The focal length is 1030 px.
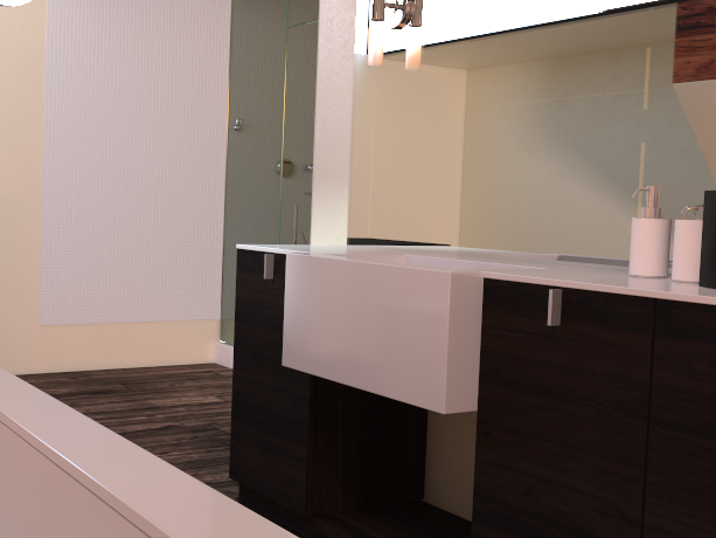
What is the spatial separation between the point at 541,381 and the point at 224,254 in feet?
14.4

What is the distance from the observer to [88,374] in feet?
18.3

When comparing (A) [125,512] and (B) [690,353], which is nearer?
(A) [125,512]

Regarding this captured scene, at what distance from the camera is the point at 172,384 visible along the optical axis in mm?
5397

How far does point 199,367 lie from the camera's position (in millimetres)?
5951

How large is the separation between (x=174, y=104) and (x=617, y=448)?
4607 millimetres

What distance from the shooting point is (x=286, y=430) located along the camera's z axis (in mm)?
2596

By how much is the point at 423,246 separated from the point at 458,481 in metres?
0.61

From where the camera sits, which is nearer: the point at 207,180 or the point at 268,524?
the point at 268,524

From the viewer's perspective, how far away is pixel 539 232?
2.35m

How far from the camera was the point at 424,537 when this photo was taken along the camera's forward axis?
2414 millimetres

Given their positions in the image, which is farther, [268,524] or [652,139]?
[652,139]

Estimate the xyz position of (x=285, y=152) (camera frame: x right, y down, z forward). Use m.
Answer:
(-0.38, -0.62, 5.48)

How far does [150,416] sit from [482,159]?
2.57m

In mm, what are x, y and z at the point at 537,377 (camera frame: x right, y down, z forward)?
(319, 191, 1836)

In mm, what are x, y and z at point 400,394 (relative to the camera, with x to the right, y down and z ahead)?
(83, 248, 2049)

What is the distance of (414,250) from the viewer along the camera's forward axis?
9.01ft

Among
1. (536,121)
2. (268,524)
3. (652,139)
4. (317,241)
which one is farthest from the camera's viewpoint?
(317,241)

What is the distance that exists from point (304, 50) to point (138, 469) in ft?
14.3

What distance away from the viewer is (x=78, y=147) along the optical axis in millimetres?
5591

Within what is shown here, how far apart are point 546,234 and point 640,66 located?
432 millimetres

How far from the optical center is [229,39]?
605 centimetres

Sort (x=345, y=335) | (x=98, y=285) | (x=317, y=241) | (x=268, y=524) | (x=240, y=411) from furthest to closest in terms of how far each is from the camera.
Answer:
(x=98, y=285), (x=317, y=241), (x=240, y=411), (x=345, y=335), (x=268, y=524)
